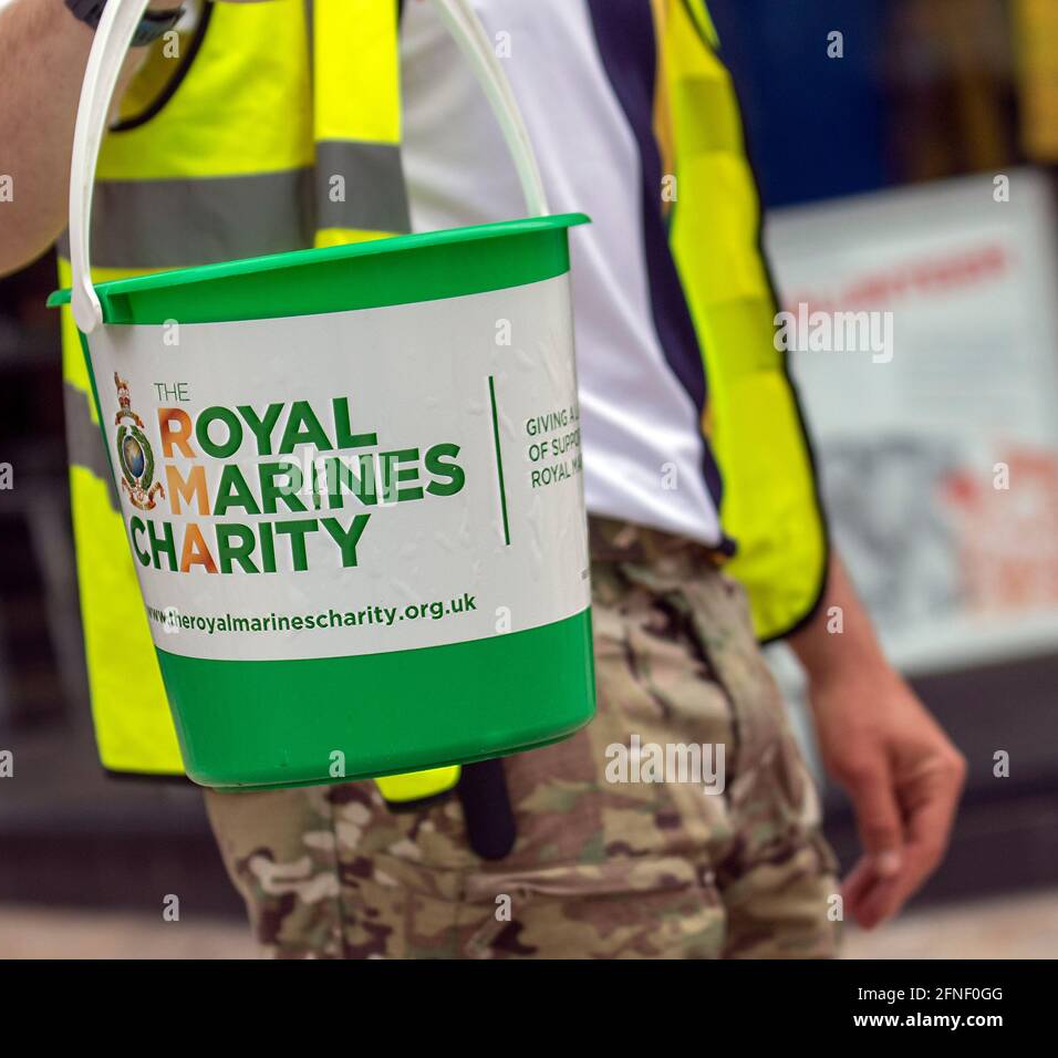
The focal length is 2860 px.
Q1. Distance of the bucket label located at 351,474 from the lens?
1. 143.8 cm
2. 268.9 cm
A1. 1. 143.8 cm

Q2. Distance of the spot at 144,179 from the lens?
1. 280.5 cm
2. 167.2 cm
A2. 2. 167.2 cm

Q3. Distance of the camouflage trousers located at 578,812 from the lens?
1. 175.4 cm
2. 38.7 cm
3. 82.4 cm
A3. 1. 175.4 cm

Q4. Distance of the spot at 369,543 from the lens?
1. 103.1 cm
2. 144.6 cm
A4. 2. 144.6 cm

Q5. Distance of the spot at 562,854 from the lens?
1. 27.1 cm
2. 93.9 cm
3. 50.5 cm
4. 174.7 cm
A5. 4. 174.7 cm

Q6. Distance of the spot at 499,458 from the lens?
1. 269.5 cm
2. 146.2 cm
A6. 2. 146.2 cm

